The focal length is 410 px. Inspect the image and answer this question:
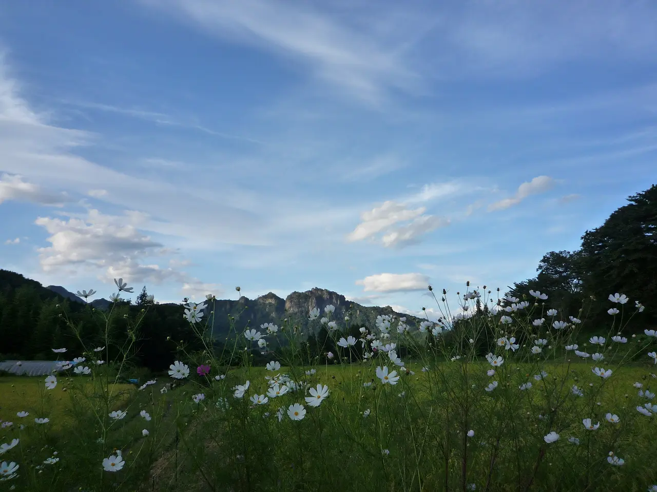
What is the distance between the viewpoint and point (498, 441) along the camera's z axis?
2223 millimetres

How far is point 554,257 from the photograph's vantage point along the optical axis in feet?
130

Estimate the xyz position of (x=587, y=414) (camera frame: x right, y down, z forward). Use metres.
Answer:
(1.93, 1.26, 3.08)

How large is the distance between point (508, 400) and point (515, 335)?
164cm

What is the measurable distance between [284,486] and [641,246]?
26076 millimetres

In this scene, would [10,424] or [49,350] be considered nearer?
[10,424]

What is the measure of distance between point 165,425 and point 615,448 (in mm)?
4102

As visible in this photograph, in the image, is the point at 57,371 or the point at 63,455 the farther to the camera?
the point at 57,371

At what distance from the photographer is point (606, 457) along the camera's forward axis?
8.29ft

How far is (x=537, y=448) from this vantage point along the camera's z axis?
8.48 ft

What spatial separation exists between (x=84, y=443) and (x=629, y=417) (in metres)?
3.91

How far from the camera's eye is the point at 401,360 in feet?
12.7

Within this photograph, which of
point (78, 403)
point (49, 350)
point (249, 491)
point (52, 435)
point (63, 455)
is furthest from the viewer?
point (49, 350)

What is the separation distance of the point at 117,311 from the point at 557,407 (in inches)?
159

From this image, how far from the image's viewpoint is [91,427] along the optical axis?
3.15 meters

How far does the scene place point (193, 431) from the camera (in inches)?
156

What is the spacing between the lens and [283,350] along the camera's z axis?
123 inches

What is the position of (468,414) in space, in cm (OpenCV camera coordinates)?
(79, 95, 233)

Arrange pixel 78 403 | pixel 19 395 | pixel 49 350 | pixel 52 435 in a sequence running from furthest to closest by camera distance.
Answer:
pixel 49 350 > pixel 19 395 > pixel 52 435 > pixel 78 403

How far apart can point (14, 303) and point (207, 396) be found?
36.7 meters

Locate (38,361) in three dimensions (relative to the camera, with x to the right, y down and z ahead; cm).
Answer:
(-1514, 601, 2159)

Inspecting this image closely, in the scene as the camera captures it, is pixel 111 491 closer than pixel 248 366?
Yes

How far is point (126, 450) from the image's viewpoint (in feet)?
18.1
